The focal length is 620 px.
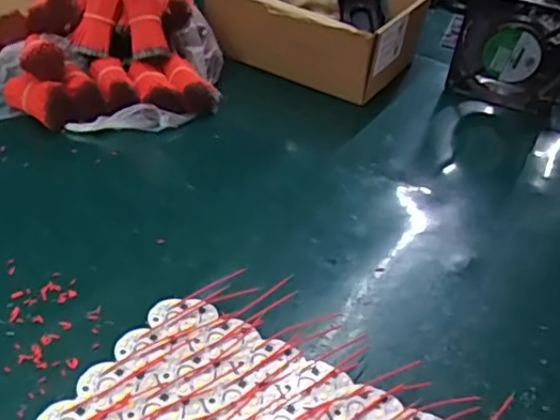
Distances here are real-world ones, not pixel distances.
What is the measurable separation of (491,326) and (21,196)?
1.189 feet

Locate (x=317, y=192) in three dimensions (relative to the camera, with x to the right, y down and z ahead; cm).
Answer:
(3.3, -1.5, 53.9)

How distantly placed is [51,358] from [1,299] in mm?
63

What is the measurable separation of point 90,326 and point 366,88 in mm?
396

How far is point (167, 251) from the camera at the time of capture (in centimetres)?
45.4

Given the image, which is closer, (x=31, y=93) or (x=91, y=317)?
(x=91, y=317)

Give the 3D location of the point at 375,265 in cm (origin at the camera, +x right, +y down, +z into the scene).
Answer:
(7.1, 4.1, 46.6)

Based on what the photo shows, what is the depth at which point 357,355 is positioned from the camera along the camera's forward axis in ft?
1.281

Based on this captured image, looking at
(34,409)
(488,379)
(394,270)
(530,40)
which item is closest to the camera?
(34,409)

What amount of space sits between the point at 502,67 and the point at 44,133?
18.74 inches

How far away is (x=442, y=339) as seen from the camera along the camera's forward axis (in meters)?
0.414

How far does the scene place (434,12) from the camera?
951 millimetres

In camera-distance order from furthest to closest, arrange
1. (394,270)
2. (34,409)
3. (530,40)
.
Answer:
(530,40), (394,270), (34,409)

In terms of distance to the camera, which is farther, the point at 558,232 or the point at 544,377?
the point at 558,232

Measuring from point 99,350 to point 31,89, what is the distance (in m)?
0.294

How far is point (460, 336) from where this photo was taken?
418 millimetres

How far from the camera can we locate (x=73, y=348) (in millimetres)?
374

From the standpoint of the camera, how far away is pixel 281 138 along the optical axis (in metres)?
0.601

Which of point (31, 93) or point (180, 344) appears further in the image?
point (31, 93)

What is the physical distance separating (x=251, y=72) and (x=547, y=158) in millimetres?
334

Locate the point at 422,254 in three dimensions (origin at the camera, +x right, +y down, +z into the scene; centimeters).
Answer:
(10.9, 3.4, 47.8)

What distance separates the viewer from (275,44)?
2.220 feet

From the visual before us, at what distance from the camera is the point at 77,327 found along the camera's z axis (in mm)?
389
